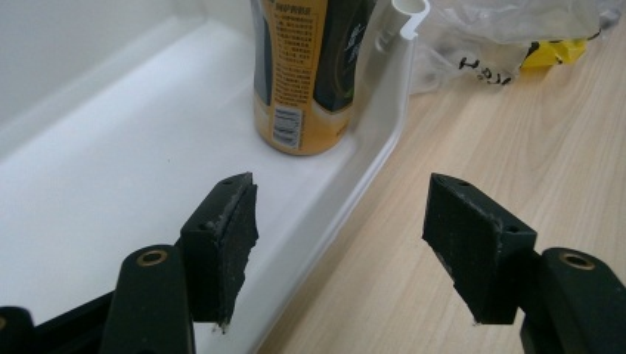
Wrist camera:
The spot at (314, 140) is 2 cm above the work surface.
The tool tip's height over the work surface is 7 cm.
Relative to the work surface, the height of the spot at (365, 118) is 2 cm.
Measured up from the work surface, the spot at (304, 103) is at 5 cm.
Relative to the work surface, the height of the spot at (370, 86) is 4 cm.
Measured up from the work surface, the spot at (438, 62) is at 2 cm.
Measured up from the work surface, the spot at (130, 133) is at 0 cm.
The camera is 17 cm above the work surface.
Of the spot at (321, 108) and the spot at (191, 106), the spot at (191, 106) is lower.
